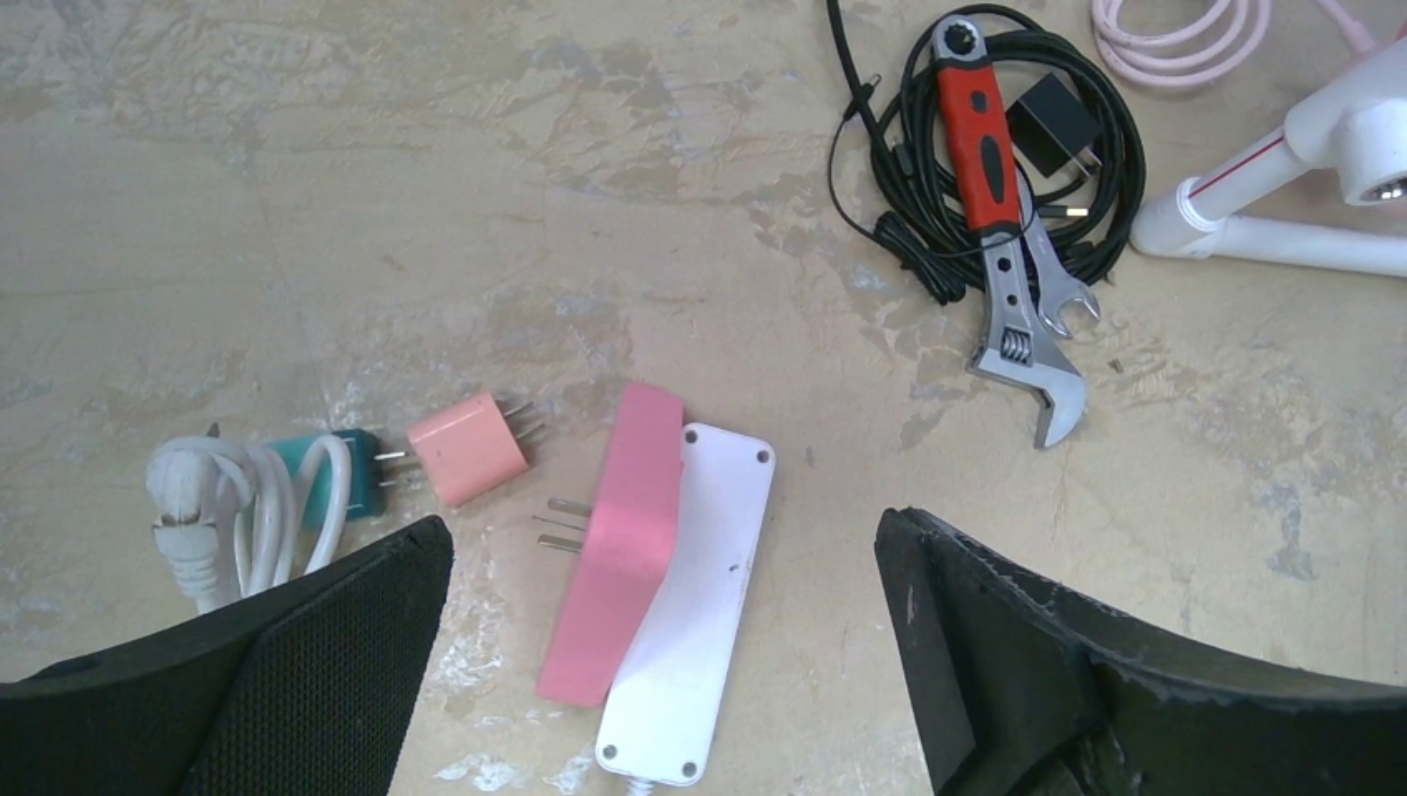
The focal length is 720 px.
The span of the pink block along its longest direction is 15 cm.
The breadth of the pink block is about 3 cm.
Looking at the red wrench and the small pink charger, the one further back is the red wrench.
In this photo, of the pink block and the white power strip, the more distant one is the white power strip.
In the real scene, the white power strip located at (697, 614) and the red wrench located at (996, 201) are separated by 28 cm, point to point.
